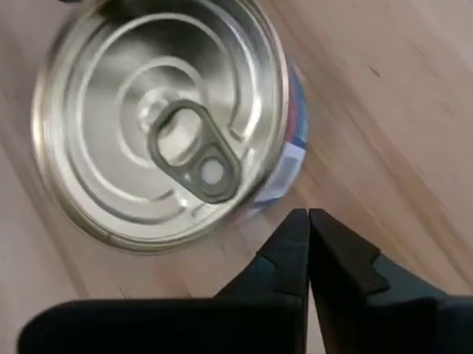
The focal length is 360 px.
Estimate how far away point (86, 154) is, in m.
0.106
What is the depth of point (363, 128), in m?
0.125
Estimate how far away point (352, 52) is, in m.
0.128
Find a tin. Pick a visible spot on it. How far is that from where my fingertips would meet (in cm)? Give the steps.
Where the fingertips would meet: at (312, 222), depth: about 10.9 cm
Tin: at (168, 119), depth: about 10.2 cm
Ahead = object depth - fingertip depth = 10.2 - 10.9 = -0.7 cm
Right of the fingertips: about -4.2 cm
Down from the fingertips: about -3.1 cm
Total distance = sqrt(ahead^2 + right^2 + down^2) = sqrt((-0.7)^2 + (-4.2)^2 + (-3.1)^2) = 5.3 cm
